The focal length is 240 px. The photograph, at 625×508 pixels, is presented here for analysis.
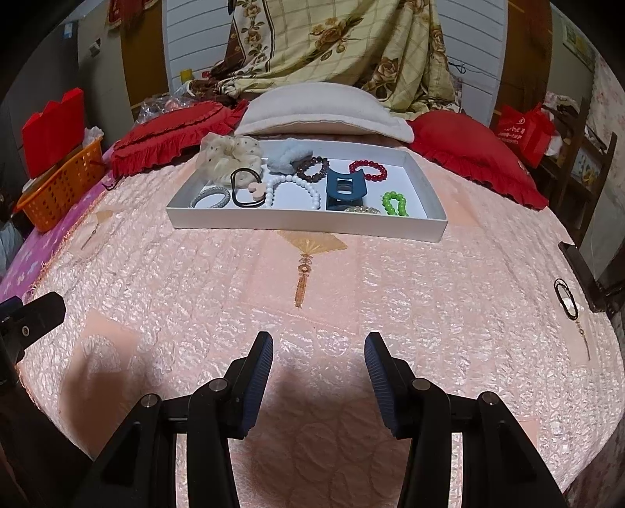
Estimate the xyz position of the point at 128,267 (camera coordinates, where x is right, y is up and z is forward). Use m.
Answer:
(-0.225, 0.012, 0.228)

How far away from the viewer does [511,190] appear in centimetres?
34.9

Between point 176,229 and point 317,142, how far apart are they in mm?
270

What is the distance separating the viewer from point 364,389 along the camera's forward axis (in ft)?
0.519

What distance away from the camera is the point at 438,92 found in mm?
708

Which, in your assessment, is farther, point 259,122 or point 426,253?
point 259,122

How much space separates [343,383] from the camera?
16.2 cm

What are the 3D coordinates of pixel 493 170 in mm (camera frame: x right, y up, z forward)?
(372, 223, 363)

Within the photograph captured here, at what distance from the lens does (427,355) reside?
17.3cm

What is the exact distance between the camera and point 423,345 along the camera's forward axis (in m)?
0.179

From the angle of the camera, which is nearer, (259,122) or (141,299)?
(141,299)

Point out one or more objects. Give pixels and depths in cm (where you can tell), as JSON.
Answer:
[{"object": "shallow white cardboard tray", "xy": [424, 184], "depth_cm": 30.5}, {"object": "thin black beaded bracelet", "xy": [565, 299]}, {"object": "pink quilted bedspread", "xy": [234, 293], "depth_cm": 21.0}, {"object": "white bead strand", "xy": [301, 188]}, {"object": "red bead bracelet", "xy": [369, 170]}, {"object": "cream dotted fabric scrunchie", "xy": [231, 154], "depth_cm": 33.1}]

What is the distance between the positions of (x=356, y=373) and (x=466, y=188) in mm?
387

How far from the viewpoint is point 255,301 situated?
0.205 metres

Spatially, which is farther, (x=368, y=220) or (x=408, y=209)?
(x=408, y=209)

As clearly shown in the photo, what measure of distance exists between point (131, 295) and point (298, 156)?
29.3 cm

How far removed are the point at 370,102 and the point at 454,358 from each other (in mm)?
505

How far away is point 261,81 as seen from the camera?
699 mm
